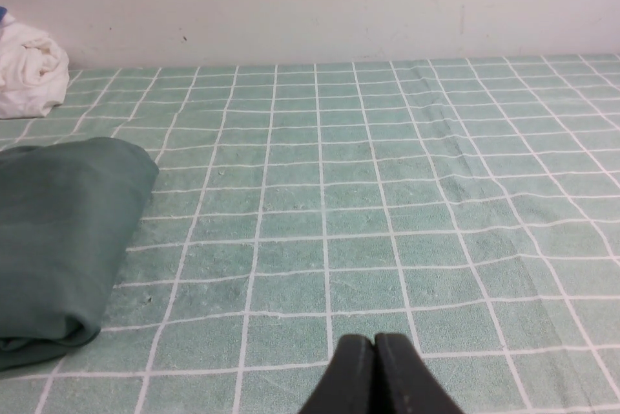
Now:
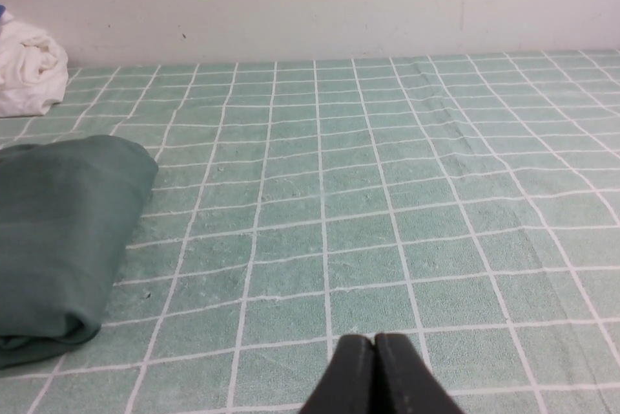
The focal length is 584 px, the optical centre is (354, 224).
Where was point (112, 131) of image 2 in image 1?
[113, 133]
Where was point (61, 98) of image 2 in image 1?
[61, 99]
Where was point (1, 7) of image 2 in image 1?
[3, 9]
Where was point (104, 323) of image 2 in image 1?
[105, 327]
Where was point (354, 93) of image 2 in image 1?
[354, 99]
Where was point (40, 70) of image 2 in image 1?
[41, 72]
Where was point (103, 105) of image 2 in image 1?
[104, 106]
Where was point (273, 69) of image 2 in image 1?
[274, 72]
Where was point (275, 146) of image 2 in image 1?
[275, 151]
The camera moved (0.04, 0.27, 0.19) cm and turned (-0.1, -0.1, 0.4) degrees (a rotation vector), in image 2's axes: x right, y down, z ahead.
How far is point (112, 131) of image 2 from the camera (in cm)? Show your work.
Same point in image 1: (113, 133)
Lens distortion: small
Corrected for the turn = (113, 133) rotated by (0.1, 0.1, -0.4) degrees = (113, 134)
Parallax in y = 134 - 131 = 3 px, too small to triangulate
Depth ≈ 56.6 cm
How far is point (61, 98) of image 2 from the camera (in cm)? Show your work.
Same point in image 1: (61, 99)
Lens distortion: small
Corrected for the turn = (61, 99) rotated by (0.1, 0.1, -0.4) degrees = (61, 100)
Parallax in y = 100 - 98 = 2 px, too small to triangulate
Depth ≈ 63.9 cm
